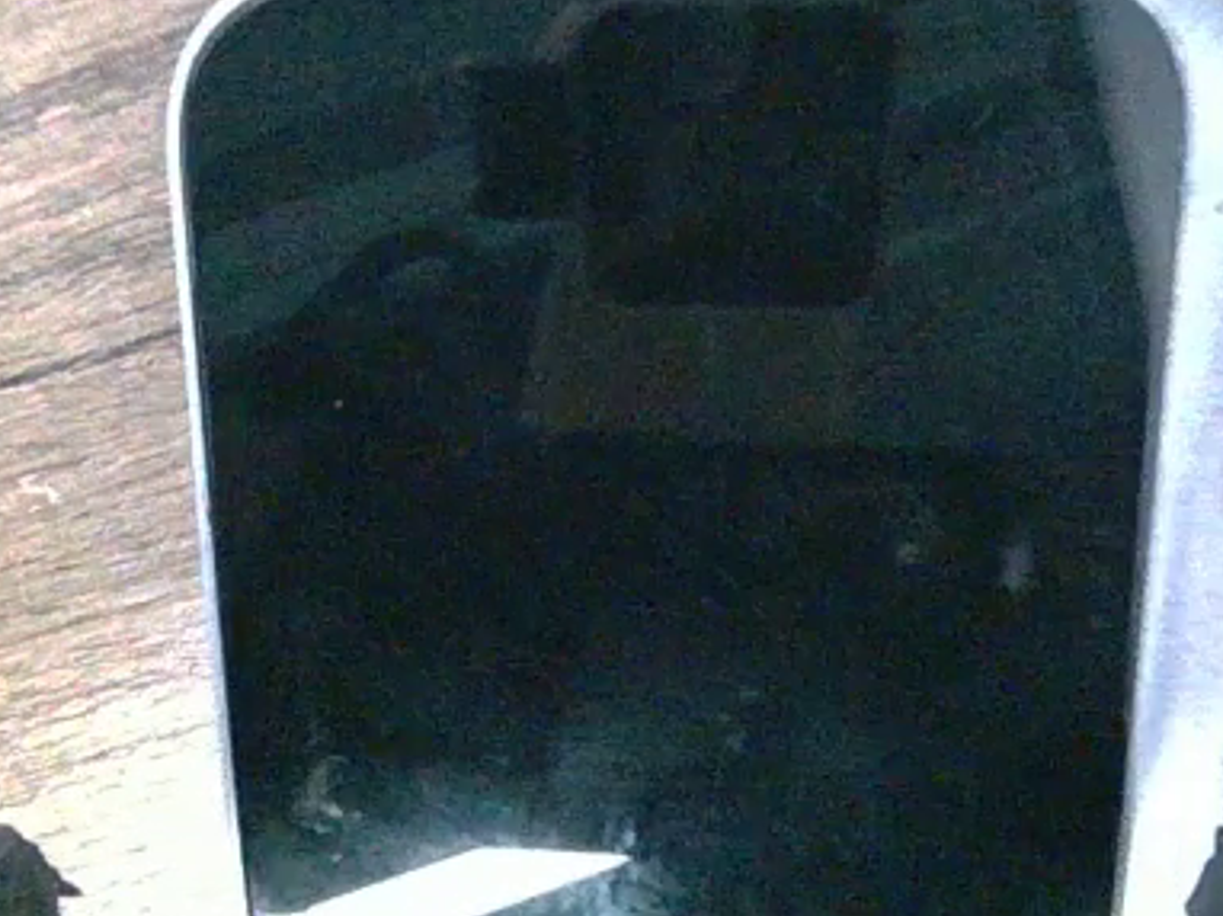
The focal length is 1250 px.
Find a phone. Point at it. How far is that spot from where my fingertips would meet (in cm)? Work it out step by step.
Where the fingertips would meet: pixel (625, 912), depth ≈ 9.5 cm
Phone: pixel (670, 341), depth ≈ 8.8 cm
Forward = object depth − fingertip depth = 8.8 − 9.5 = -0.7 cm
Right of the fingertips ≈ 0.3 cm
Down from the fingertips ≈ -4.3 cm
Distance = √(forward² + right² + down²) = √((-0.7)² + 0.3² + (-4.3)²) = 4.4 cm
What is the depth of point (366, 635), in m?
0.095
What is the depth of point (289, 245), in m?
0.088
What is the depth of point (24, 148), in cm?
11.1
